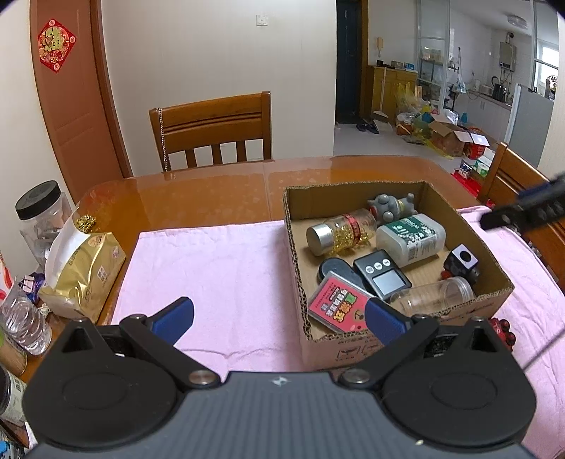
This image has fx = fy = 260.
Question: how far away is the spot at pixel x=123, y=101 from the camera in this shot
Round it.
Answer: 1.6 metres

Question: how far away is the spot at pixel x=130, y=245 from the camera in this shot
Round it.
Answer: 0.4 metres

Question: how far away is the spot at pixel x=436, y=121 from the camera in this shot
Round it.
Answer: 2.7 metres

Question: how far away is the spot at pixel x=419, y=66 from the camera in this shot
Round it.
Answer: 3.1 metres

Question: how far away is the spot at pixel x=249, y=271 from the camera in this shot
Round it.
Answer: 0.4 metres

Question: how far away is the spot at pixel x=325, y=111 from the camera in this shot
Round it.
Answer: 2.0 metres

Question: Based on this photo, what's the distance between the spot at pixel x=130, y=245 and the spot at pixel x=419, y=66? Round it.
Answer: 4.6 metres

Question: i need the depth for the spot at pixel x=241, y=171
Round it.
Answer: 0.6 metres

